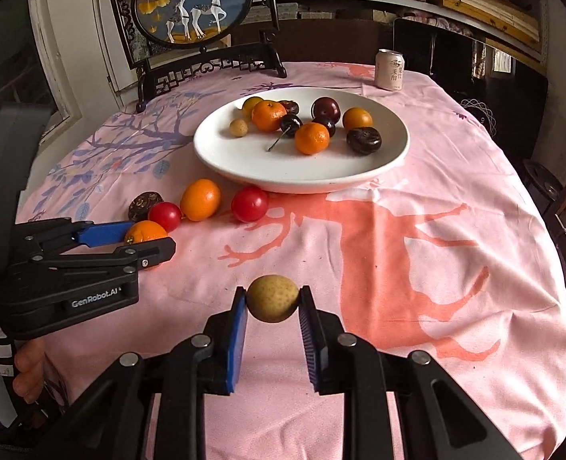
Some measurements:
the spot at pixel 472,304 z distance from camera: 14.0 centimeters
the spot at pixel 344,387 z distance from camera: 6.3 centimeters
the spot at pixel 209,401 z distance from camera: 11.2 centimeters
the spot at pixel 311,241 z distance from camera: 19.6 centimeters
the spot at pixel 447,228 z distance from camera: 18.7 centimeters
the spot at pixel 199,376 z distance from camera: 6.3 centimeters
